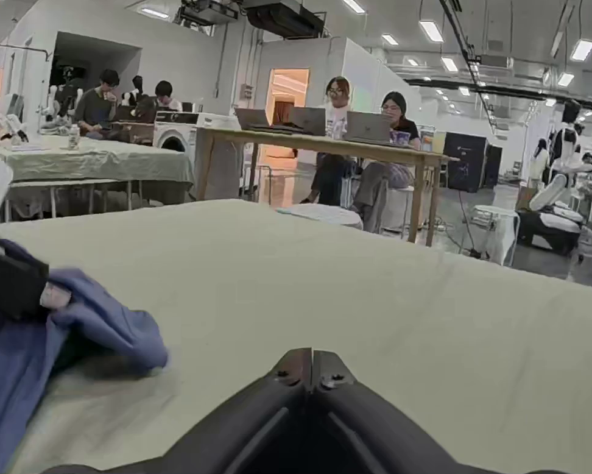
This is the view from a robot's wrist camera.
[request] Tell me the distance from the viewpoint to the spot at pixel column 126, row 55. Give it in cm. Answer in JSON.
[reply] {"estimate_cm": 607.0}
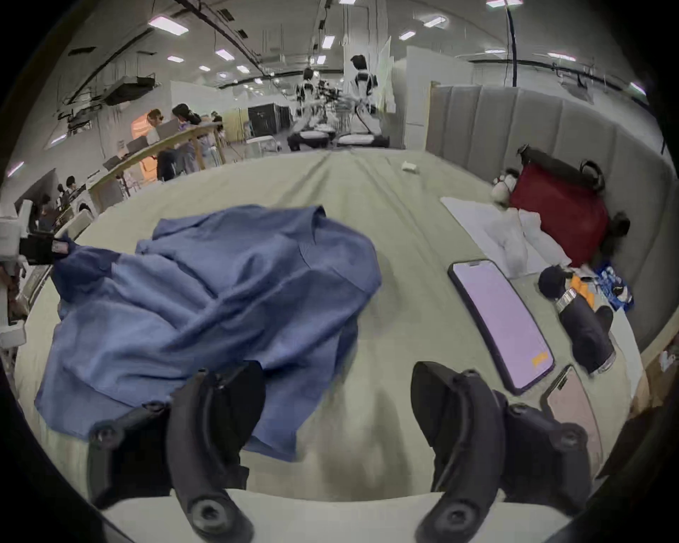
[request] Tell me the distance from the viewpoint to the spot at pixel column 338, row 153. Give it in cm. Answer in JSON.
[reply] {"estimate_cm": 68.3}
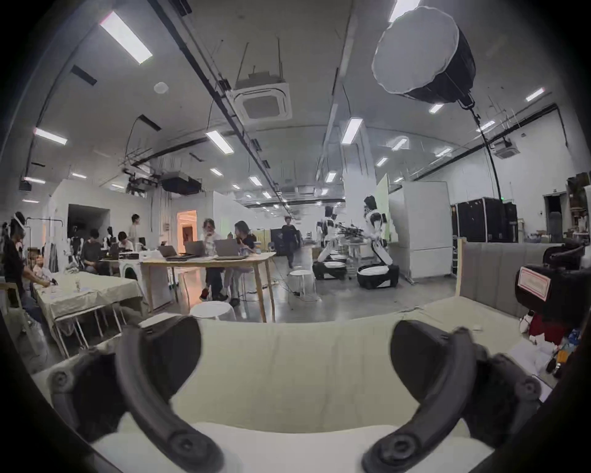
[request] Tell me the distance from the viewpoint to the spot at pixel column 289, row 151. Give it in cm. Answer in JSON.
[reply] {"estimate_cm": 736.0}
